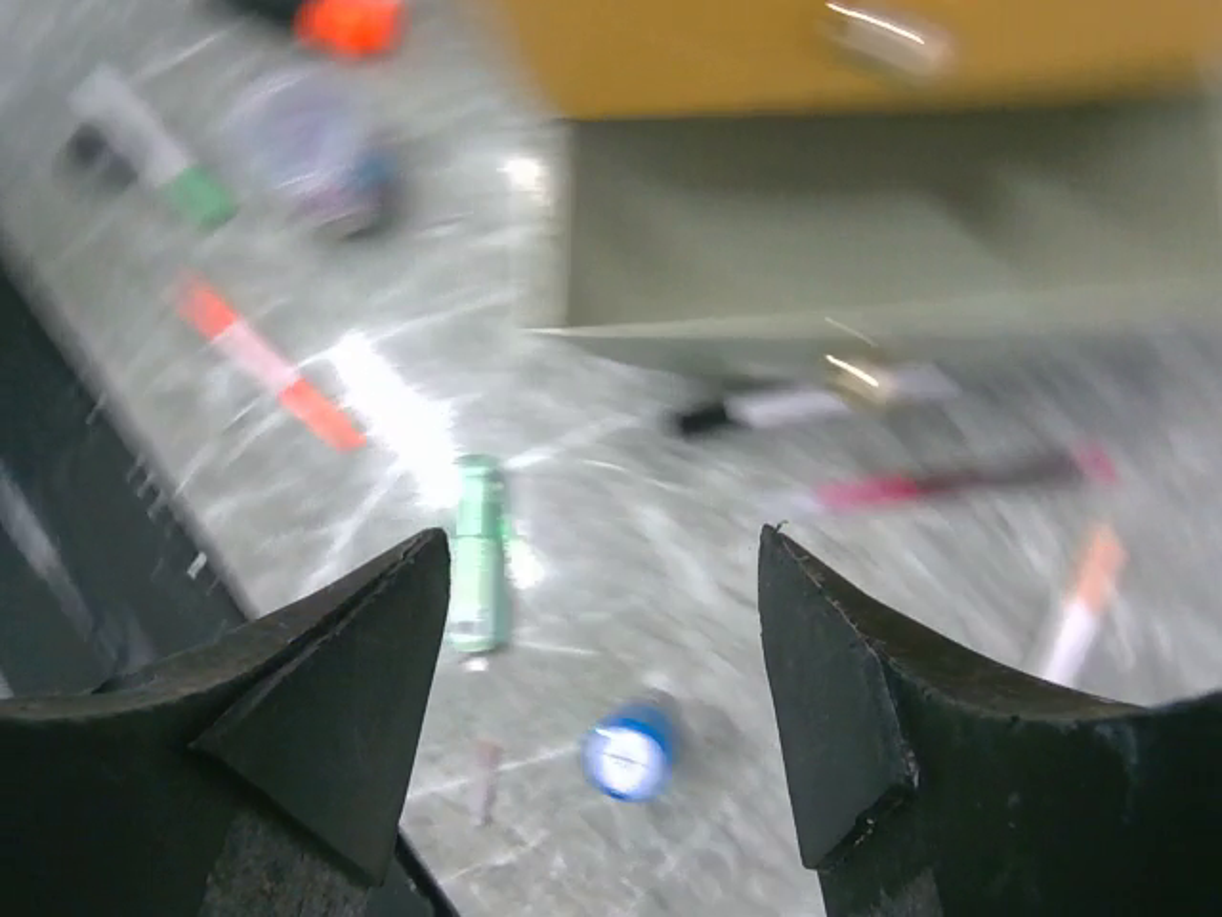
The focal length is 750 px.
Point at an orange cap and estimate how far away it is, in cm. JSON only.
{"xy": [350, 27], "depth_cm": 37.4}
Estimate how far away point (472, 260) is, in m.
0.360
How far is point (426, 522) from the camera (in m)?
0.345
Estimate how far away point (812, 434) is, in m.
0.321
